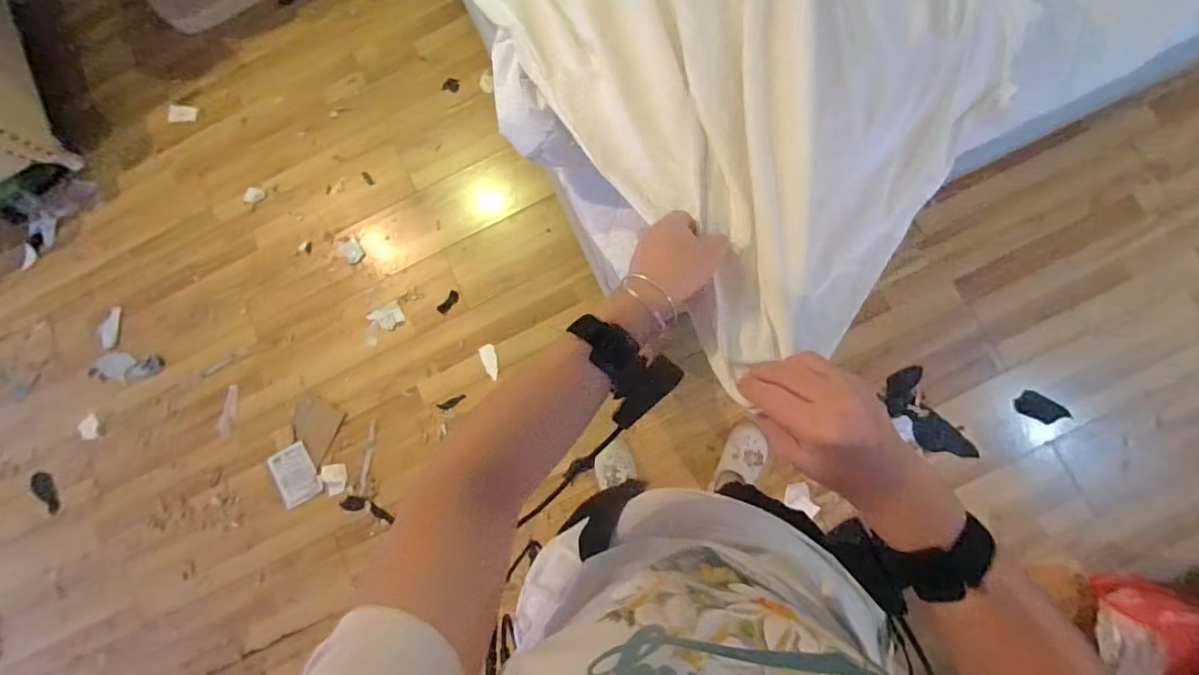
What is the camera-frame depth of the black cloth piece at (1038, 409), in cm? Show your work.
Opposite edges: (1021, 393), (1071, 418)
Actual size across the line of sight ≈ 15.1 cm
Apparent size = √((1071 - 1021)² + (418 - 393)²) = 56 px
Focal length ≈ 520 px
Depth = focal length × actual size / apparent size = 520 × 15.1 / 56 = 140.2 cm
